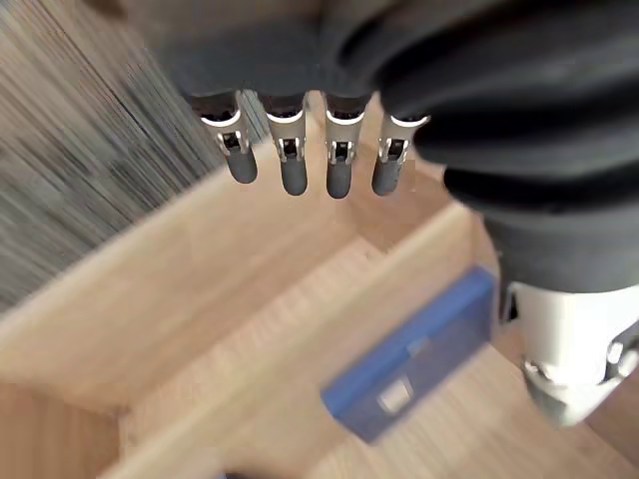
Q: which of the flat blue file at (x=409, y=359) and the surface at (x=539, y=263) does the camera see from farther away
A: the flat blue file at (x=409, y=359)
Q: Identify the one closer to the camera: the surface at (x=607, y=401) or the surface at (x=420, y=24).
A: the surface at (x=420, y=24)
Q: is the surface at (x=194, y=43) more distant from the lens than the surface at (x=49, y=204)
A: no
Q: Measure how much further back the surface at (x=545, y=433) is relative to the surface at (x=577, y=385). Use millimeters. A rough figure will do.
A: 391 millimeters
